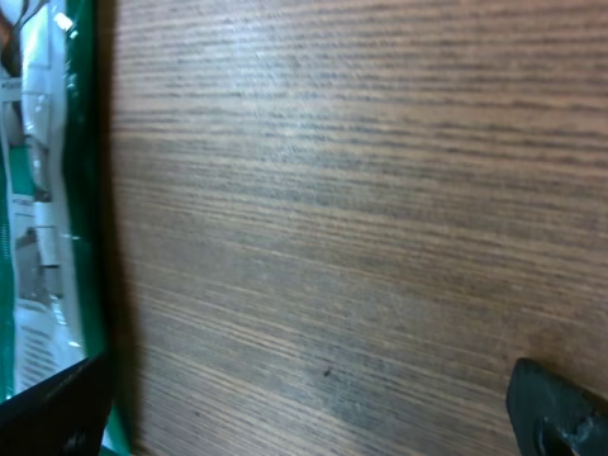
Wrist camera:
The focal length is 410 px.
Please compare point 260,424 and point 599,24 and say which is nearer to the camera.
(A) point 260,424
(B) point 599,24
(B) point 599,24
Camera-to-point 428,215 range?
(A) 0.191m
(B) 0.104m
(B) 0.104m
Identify whichever of point 90,221 and point 186,146 lies farther from the camera.
(A) point 186,146
(B) point 90,221
(B) point 90,221
